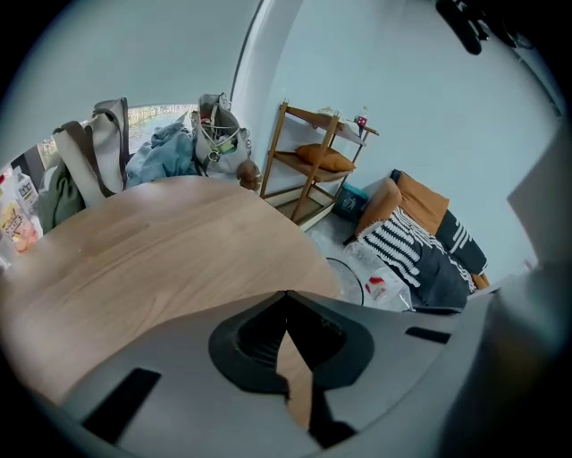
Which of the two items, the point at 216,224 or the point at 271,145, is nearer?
the point at 216,224

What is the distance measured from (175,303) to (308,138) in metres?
0.992

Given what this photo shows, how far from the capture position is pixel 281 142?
2.144ft

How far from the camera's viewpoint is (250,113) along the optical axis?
47.0 centimetres

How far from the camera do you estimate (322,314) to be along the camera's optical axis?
6.9 cm

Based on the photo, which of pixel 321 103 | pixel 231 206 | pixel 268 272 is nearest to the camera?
pixel 268 272

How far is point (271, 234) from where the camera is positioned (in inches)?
9.32

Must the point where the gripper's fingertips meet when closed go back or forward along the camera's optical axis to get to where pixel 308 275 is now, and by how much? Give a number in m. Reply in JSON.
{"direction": "forward", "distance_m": 0.089}

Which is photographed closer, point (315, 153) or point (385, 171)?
point (315, 153)

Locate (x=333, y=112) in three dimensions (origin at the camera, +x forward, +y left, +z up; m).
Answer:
(0.542, -0.256, 0.587)

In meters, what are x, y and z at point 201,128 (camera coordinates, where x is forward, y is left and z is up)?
(0.312, 0.243, 0.295)

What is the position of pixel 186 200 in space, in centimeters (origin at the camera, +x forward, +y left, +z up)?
(23.2, 19.2, 5.3)

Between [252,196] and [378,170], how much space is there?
131.1 centimetres

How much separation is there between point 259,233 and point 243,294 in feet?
0.354

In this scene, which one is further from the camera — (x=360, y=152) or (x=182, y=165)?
(x=360, y=152)

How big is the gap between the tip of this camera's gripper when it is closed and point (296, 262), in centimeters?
10.1

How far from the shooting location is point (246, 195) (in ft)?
0.976

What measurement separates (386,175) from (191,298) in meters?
1.513

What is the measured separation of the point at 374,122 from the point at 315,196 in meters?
0.874

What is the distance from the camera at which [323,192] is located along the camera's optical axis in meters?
1.180

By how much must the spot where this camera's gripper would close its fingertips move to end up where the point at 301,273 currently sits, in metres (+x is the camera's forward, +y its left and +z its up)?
(0.089, -0.020, -0.017)

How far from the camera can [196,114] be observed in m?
0.308

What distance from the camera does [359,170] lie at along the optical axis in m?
1.157

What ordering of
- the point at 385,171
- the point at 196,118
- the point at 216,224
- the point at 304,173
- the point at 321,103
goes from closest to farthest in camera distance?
the point at 216,224 → the point at 196,118 → the point at 304,173 → the point at 321,103 → the point at 385,171

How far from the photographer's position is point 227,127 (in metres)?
0.410

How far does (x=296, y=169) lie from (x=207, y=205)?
423mm

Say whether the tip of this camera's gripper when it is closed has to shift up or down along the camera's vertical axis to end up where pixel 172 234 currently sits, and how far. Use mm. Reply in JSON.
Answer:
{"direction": "up", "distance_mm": 42}
